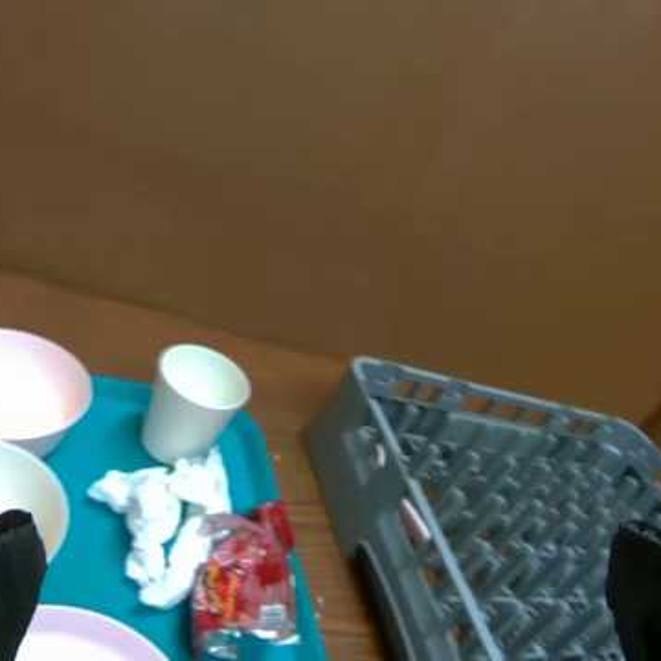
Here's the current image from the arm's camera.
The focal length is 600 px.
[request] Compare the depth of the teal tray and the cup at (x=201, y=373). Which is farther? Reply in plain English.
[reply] Probably the cup.
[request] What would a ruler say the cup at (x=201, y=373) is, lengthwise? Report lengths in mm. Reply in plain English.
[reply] 93 mm, roughly.
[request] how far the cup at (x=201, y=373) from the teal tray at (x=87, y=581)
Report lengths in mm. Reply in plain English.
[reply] Roughly 182 mm.
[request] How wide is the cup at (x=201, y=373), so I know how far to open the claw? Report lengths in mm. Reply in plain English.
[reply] Approximately 64 mm.
